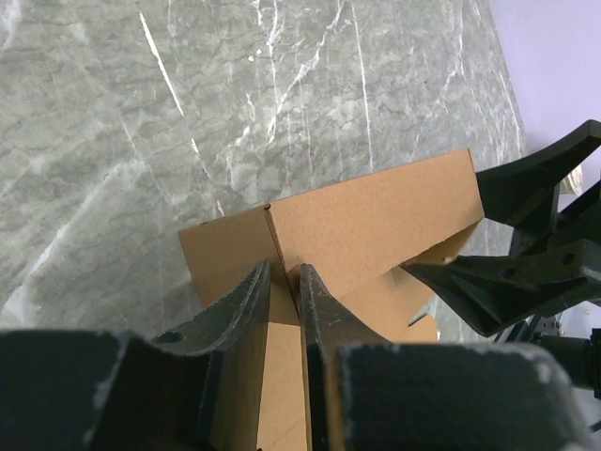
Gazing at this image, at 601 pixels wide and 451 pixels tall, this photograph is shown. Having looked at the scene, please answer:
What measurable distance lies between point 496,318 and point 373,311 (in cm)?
9.5

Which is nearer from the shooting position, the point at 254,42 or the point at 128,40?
the point at 128,40

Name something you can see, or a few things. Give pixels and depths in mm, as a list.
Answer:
- box (376,221): 180 mm

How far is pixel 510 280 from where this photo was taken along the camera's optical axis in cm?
20.8

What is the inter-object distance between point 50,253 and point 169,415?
16.1cm

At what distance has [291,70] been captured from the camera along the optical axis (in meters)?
0.285

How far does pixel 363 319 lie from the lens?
0.298 meters

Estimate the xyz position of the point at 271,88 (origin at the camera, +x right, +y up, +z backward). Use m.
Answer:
(-0.020, 0.102, -0.270)

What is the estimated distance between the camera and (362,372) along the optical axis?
0.032m

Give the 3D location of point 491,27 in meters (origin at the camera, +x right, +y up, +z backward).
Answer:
(0.307, 0.319, -0.579)

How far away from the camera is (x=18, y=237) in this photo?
0.164 m

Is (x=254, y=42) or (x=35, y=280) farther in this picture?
(x=254, y=42)

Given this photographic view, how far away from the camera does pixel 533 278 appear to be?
197mm

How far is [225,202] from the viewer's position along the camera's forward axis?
9.19 inches

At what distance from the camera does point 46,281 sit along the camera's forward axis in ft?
0.552

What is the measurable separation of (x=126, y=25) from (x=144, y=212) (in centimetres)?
10.8

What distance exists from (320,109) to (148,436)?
288 millimetres

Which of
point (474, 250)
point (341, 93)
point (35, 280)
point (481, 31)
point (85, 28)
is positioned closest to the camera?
point (35, 280)
